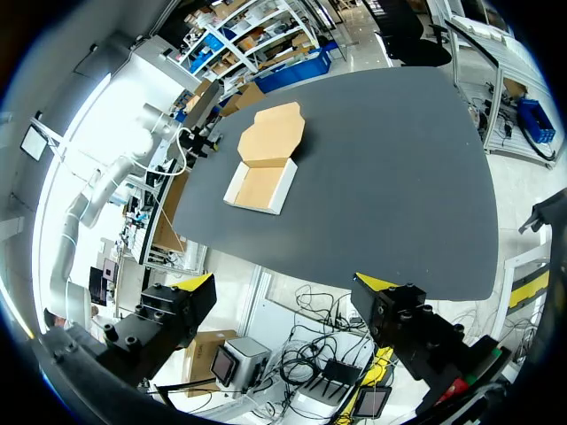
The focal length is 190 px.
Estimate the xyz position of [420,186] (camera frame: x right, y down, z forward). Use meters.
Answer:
(0.262, -0.051, 0.290)

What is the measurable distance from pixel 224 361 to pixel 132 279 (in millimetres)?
2880

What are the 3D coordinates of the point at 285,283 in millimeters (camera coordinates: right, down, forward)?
(3, 487, 1218)

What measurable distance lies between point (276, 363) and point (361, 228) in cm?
106.4

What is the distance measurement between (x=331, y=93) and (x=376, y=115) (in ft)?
0.702

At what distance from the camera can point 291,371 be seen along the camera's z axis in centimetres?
82.3

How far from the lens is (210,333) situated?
1087mm

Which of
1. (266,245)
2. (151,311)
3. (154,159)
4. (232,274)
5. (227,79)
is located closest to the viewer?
(151,311)

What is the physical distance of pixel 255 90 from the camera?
2.013m

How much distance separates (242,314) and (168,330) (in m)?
1.422

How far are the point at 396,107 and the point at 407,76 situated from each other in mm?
184

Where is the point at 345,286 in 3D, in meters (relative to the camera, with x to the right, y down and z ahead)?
(0.111, 0.135, 0.311)

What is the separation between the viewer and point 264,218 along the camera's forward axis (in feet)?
1.590

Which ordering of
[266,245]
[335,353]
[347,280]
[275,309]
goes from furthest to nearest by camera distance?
[275,309], [335,353], [266,245], [347,280]

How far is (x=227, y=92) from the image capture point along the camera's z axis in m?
2.664

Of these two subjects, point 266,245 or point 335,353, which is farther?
point 335,353

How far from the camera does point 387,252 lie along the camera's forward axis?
11.45 inches

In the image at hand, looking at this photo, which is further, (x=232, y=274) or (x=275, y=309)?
(x=232, y=274)

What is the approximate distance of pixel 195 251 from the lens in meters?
1.671

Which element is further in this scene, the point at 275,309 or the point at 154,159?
the point at 154,159

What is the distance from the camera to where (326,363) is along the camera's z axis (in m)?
0.756

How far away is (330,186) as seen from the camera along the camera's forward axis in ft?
1.338

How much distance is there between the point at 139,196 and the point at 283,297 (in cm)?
154.1
